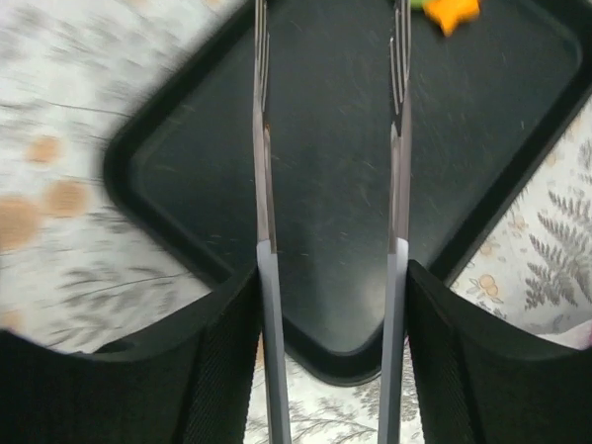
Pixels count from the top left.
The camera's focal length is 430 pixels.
Operator: Measure the sideways offset of the black tray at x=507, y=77 from the jaws.
Robot: 0.132 meters to the right
Operator: Distance the end effector must still advance to come level with the black tray?
Robot: Approx. 0.213 meters
